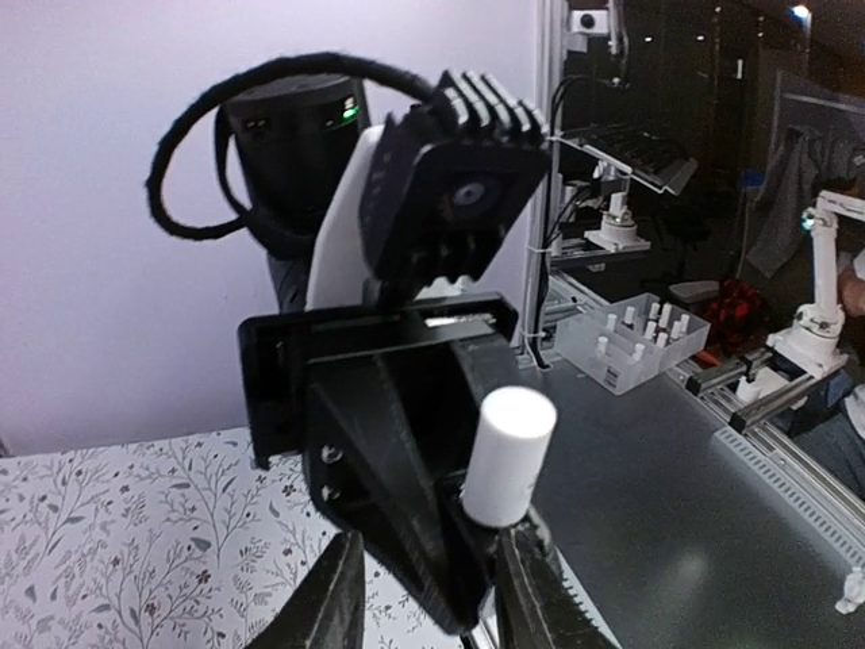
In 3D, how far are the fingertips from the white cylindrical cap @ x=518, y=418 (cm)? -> 3.6 centimetres
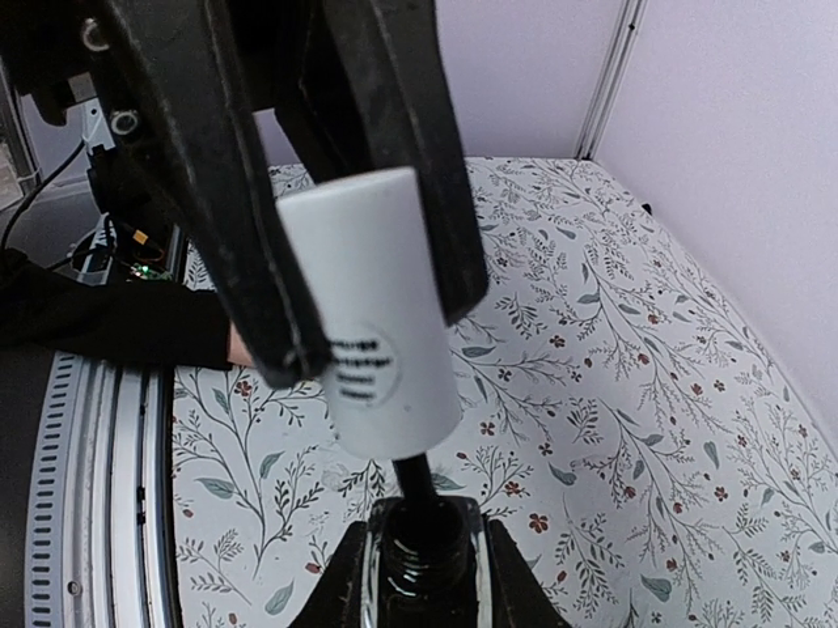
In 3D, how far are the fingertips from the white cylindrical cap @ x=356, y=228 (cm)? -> 8.0 centimetres
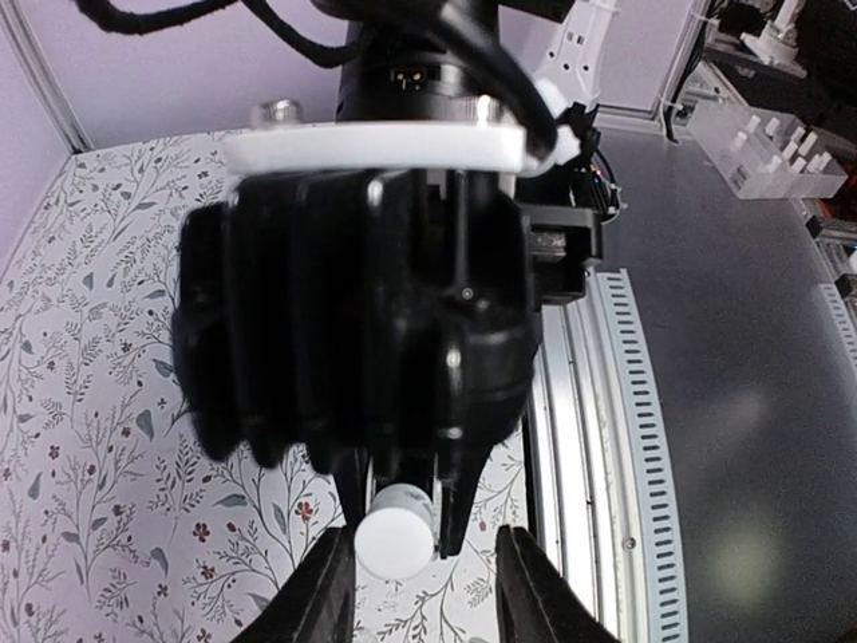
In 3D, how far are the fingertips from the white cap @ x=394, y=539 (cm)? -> 1.7 centimetres
